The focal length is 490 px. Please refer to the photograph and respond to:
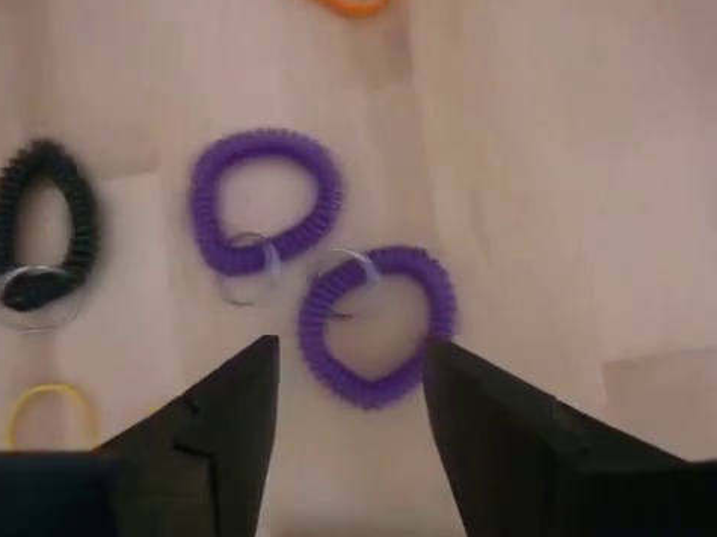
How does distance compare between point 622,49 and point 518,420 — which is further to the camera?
point 622,49

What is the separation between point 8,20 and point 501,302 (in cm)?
20.1

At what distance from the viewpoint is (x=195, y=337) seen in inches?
6.26

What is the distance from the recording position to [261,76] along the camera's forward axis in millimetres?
169

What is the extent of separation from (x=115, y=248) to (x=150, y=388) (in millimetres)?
49

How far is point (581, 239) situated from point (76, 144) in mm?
177

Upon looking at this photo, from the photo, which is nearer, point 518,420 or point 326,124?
point 518,420

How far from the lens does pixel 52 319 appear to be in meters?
0.156

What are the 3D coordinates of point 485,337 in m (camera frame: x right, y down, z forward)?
(0.041, 0.023, 0.166)

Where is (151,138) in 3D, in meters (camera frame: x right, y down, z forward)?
(-0.072, -0.045, 0.164)

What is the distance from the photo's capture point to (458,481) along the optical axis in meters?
0.089

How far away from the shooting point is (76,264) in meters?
0.152

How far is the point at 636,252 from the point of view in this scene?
0.563 ft

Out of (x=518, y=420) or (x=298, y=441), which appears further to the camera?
(x=298, y=441)

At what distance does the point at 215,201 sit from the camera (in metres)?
0.163

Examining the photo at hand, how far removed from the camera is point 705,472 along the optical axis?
4.1cm

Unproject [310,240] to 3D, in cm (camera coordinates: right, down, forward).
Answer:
(-1.6, -0.9, 16.1)

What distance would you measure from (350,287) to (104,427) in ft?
0.310

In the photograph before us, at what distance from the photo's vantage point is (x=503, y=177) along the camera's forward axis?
171 mm

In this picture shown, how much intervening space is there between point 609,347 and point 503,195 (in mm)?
61
